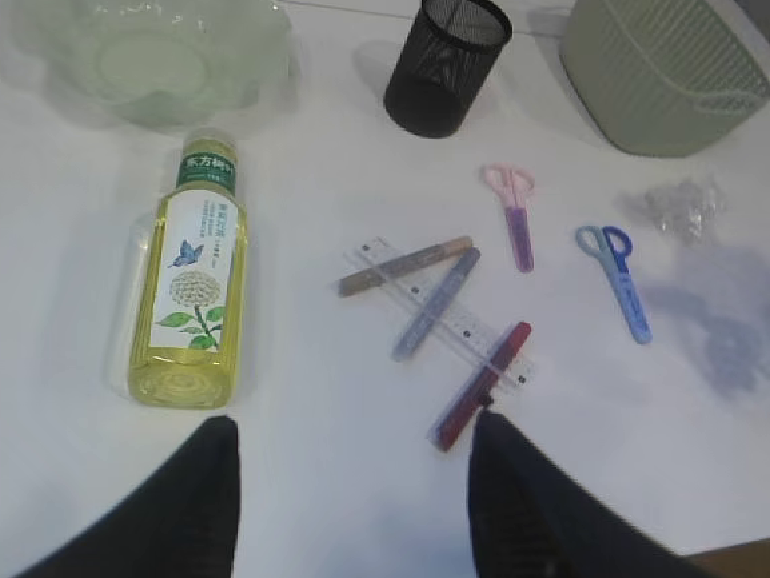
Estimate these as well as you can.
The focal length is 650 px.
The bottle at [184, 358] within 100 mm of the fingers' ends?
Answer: no
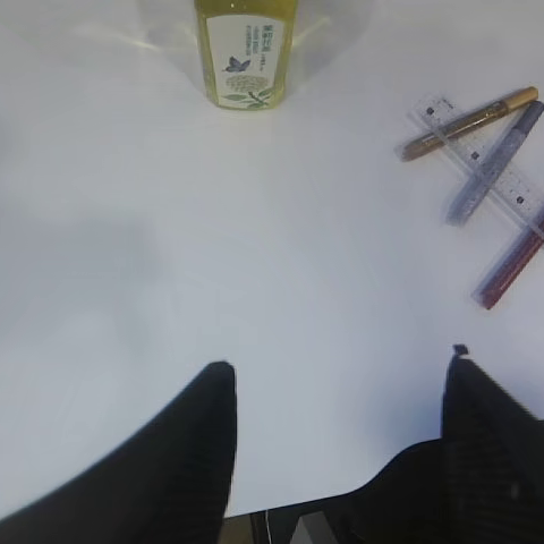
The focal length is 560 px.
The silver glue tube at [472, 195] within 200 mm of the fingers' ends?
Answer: no
